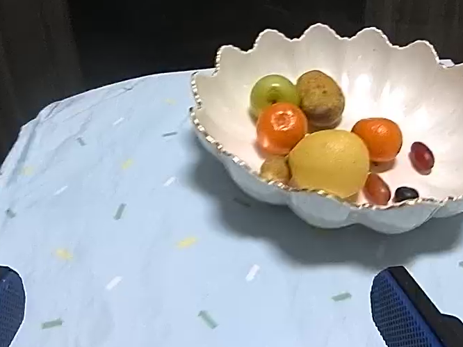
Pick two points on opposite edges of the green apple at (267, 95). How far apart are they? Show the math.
Real span ≈ 4.5 cm
Edge pixels: (250, 101), (294, 86)
Span in the image = √((294 − 250)² + (101 − 86)²) = 46 px
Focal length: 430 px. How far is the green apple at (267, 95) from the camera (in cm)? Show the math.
Depth = focal length × real span ÷ span in the image = 430 × 4.5 ÷ 46 = 42.1 cm
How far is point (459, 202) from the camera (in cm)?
24.8
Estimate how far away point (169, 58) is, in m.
0.858
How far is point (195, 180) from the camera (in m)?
0.370
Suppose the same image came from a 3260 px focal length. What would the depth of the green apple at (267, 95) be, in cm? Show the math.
Depth = focal length × real span ÷ span in the image = 3260 × 4.5 ÷ 46 = 318.9 cm
